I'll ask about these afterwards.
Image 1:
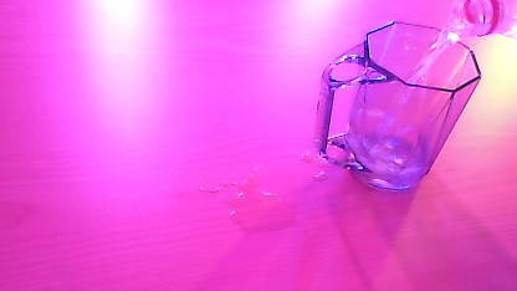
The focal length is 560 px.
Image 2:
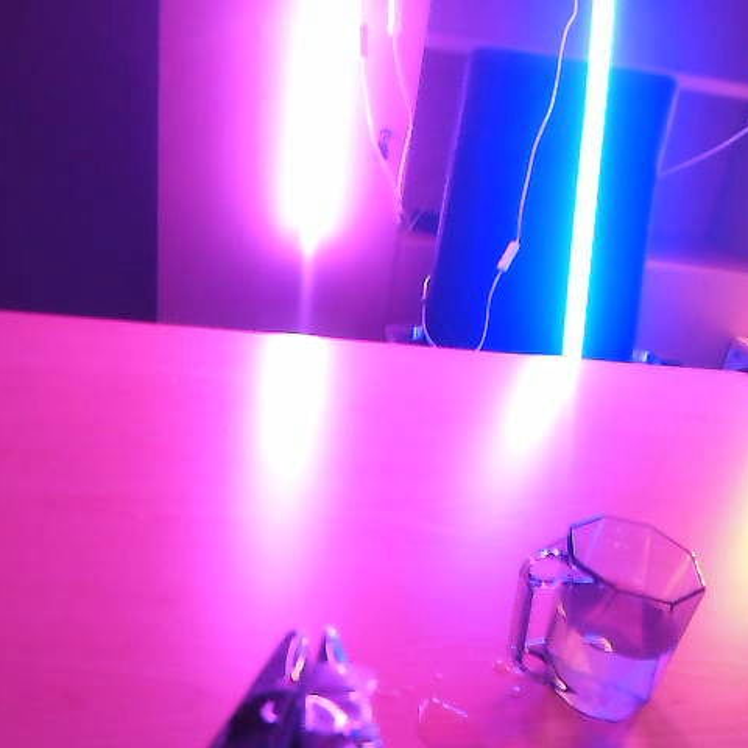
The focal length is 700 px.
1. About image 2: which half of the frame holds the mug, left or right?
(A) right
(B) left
A
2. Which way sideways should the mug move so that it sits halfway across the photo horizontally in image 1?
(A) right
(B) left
B
